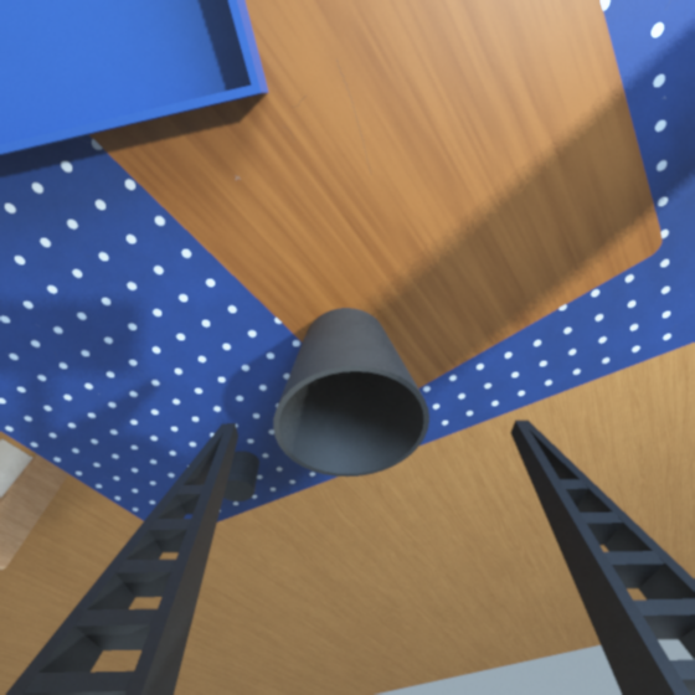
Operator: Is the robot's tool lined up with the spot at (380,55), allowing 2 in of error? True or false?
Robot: false
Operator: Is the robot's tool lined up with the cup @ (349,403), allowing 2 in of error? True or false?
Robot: false
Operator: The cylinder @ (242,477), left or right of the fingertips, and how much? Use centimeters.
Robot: Estimate: 9.4 cm to the left.
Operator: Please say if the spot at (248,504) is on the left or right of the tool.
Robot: I'd say left.
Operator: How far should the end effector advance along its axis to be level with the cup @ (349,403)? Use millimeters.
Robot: Around 110 mm forward.
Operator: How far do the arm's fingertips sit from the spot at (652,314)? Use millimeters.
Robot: It's 265 mm.
